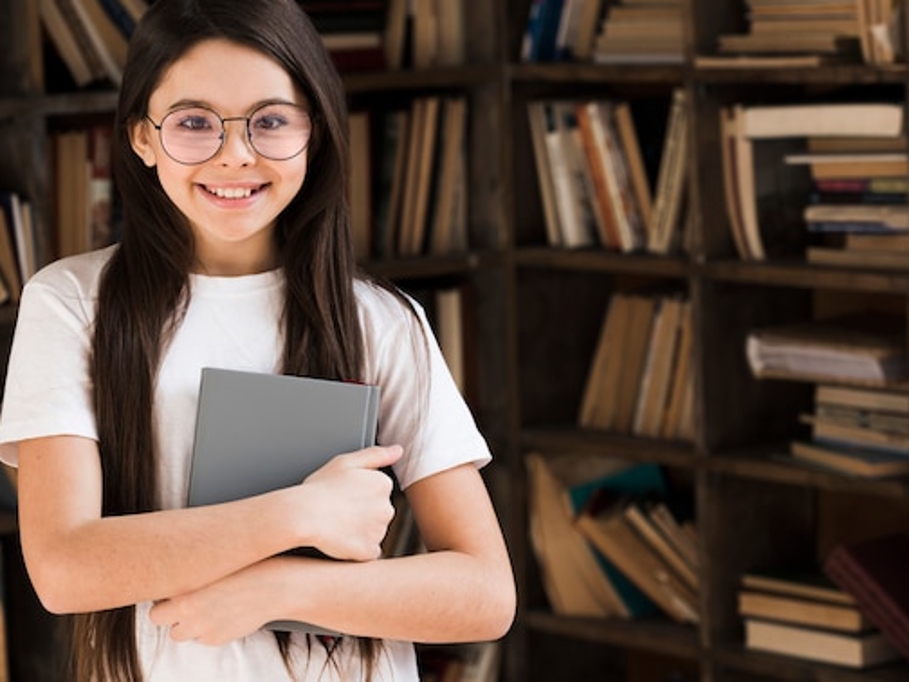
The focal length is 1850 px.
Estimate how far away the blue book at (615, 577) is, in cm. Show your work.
Edge pixels: (630, 464), (632, 617)
True size ≈ 29.6 cm
Apparent size = √((632 − 630)² + (617 − 464)²) = 153 px
Depth = focal length × true size ÷ apparent size = 1850 × 29.6 ÷ 153 = 357.9 cm
